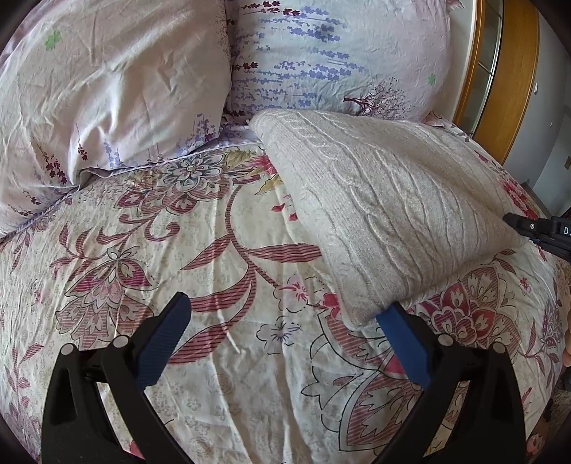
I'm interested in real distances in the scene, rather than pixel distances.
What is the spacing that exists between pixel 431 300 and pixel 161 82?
0.302 m

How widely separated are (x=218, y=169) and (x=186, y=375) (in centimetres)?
19.4

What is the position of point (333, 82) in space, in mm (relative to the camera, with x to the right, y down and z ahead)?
(63, -193, 238)

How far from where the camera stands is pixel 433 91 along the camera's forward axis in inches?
10.49

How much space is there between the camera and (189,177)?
0.704ft

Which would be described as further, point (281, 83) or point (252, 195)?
point (281, 83)

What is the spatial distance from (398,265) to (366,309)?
26 mm

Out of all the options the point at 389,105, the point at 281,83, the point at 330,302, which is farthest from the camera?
the point at 389,105

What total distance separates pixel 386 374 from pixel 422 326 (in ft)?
0.173

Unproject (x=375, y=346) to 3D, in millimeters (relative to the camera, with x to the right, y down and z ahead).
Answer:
(54, 69, 115)

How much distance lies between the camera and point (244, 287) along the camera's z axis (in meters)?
0.139

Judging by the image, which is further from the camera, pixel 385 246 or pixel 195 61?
pixel 195 61

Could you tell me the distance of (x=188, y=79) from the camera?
0.171 m

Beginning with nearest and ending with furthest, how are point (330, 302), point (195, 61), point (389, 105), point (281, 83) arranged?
point (330, 302) → point (195, 61) → point (281, 83) → point (389, 105)

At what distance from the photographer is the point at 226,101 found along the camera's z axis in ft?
0.850

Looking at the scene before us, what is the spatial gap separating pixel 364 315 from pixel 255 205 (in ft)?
0.416

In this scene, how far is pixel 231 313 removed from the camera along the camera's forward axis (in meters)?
0.124

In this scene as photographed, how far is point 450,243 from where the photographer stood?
0.106m

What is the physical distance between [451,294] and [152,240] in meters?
0.245

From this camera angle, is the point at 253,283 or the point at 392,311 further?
the point at 253,283

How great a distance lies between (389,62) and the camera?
0.713 ft

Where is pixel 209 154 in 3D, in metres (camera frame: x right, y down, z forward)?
(-0.087, -0.088, 0.235)

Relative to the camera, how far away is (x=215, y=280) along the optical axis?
0.139 meters
